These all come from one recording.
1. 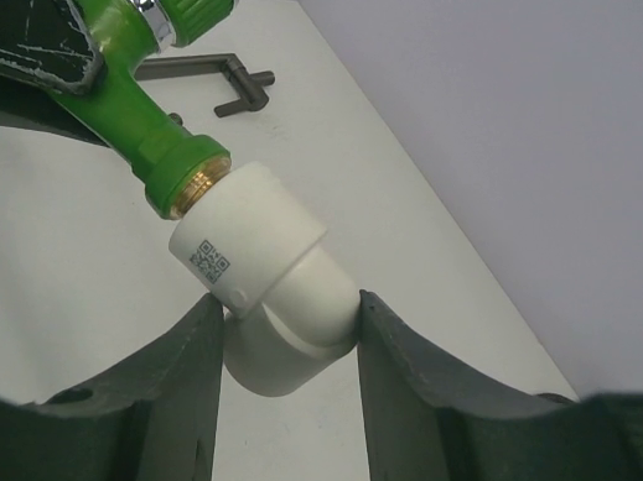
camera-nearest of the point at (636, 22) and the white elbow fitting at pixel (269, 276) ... white elbow fitting at pixel (269, 276)
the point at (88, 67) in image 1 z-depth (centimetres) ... 12.7
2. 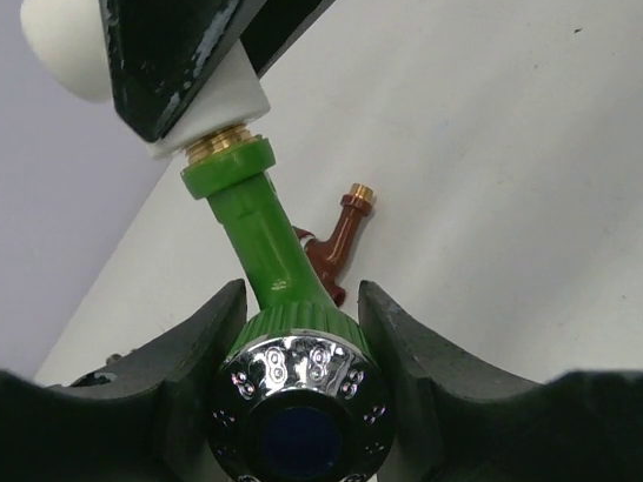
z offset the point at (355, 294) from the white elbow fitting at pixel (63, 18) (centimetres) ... 27.4
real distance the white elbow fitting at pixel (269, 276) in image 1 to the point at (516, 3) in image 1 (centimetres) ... 63.2
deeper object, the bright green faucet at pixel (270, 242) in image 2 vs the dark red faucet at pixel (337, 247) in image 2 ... dark red faucet
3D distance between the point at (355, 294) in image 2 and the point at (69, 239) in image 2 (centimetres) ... 47.2
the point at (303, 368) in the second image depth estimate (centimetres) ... 9.0
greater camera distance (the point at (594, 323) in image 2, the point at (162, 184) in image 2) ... point at (162, 184) in image 2
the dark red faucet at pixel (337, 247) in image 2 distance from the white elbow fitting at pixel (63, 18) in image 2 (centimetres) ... 29.5
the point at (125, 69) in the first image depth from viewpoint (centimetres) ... 14.1
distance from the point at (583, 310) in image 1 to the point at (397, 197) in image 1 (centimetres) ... 29.2
